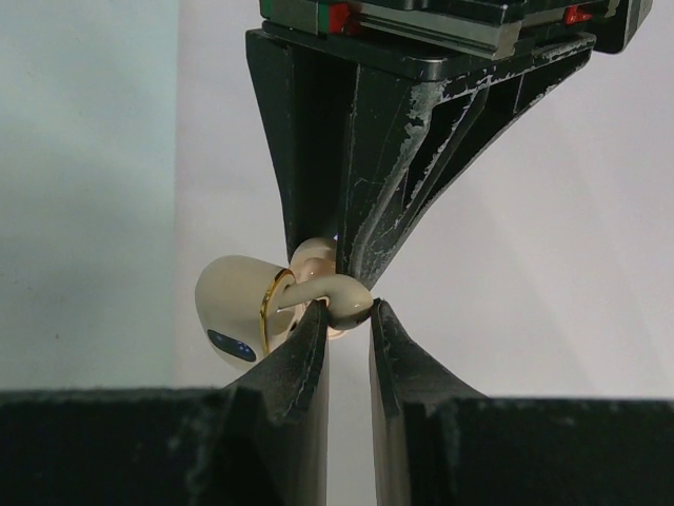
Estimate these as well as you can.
* **the point at 535,202 depth estimate:** 64 centimetres
* **camera-nearest of the point at 625,199 and the point at 35,345:** the point at 35,345
* **the point at 501,206 distance from viewpoint:** 64 centimetres
* **distance from the point at 625,199 to the point at 579,268:** 12 centimetres
* **true distance the point at 141,247 to the point at 501,206:** 49 centimetres
* **Distance (the point at 535,202, the point at 35,345):** 61 centimetres
* **camera depth of the point at 579,268:** 63 centimetres
* **the point at 494,269 camera depth:** 64 centimetres
